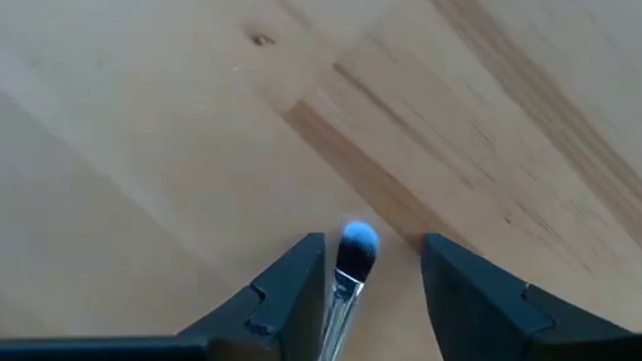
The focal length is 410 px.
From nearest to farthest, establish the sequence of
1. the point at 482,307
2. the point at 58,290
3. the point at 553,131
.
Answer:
the point at 482,307, the point at 553,131, the point at 58,290

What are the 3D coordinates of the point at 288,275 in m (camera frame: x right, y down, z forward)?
(-0.006, 0.018, 0.079)

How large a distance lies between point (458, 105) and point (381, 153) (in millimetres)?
21

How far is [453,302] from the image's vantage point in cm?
8.4

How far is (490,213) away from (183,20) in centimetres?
8.3

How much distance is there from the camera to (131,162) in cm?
10.1

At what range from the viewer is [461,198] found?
0.321 ft

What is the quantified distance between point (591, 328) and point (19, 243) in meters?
0.13

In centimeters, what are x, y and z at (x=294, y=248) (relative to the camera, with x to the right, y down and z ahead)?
(-0.6, 1.5, 9.3)

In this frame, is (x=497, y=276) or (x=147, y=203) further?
(x=147, y=203)

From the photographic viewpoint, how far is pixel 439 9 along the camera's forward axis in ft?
0.28

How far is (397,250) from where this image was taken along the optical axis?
10.3 cm

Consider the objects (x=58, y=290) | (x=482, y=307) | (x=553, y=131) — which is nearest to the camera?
(x=482, y=307)

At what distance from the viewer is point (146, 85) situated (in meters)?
0.10

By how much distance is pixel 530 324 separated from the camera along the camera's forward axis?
0.199 ft

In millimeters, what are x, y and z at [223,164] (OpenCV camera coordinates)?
(-23, -4, 99)

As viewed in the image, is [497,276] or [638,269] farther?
[638,269]

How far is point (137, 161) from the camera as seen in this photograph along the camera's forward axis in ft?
0.33

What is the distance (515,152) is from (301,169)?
5.0 cm

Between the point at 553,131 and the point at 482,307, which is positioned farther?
the point at 553,131

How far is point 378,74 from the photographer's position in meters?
0.09

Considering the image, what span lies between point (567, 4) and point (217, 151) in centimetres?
8.4
